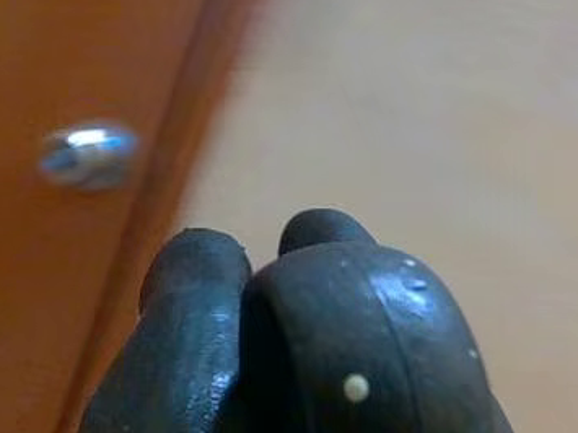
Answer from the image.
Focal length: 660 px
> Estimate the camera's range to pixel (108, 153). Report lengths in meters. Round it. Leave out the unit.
0.46
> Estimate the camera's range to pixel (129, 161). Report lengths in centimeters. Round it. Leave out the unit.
48
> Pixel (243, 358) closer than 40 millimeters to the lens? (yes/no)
No.
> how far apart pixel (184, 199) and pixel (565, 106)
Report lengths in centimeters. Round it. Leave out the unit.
28
